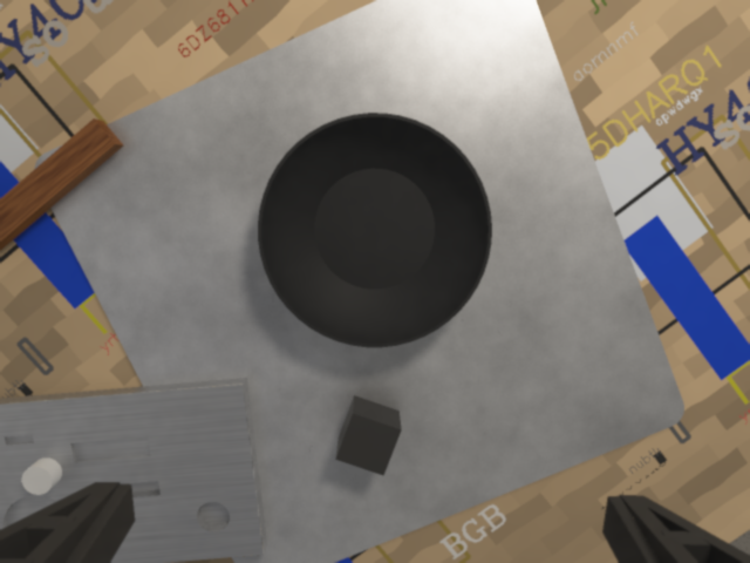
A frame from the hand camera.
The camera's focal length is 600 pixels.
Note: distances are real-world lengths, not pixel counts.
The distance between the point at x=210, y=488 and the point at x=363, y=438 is 4.7 inches.
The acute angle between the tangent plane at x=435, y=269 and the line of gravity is 52 deg.
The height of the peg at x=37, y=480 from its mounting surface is 0.5 inches.
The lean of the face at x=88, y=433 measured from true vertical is 90 deg.
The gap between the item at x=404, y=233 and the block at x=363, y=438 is 1.8 inches.
